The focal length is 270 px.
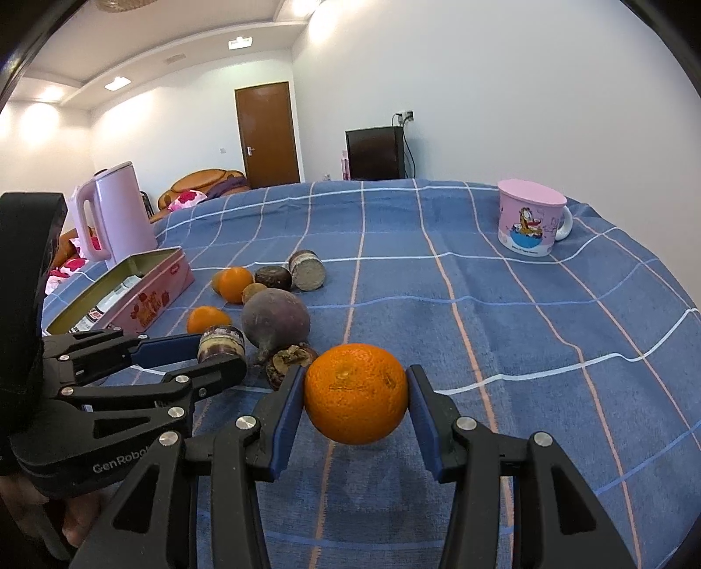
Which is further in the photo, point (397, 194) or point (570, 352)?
point (397, 194)

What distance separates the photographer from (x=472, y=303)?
0.21m

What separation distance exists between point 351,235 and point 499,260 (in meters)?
0.20

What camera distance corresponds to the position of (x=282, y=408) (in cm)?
8.3

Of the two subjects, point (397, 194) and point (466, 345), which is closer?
point (466, 345)

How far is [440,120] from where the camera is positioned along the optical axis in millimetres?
1178

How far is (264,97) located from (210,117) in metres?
0.89

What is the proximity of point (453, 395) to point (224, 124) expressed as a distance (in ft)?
14.91

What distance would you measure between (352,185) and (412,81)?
1447 mm

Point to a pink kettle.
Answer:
(115,210)

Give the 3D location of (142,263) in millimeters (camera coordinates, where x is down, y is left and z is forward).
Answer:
(-59, 329, 323)

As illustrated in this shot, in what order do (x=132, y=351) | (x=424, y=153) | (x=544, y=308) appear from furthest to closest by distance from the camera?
(x=424, y=153) > (x=544, y=308) > (x=132, y=351)

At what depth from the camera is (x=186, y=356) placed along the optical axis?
158 mm

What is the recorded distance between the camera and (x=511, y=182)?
310 mm

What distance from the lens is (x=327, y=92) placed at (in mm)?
2307

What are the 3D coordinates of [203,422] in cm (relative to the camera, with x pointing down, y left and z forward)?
(7.8, 9.6, 14.2)

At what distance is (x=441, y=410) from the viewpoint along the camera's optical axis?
0.08 m

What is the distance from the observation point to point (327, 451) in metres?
0.13
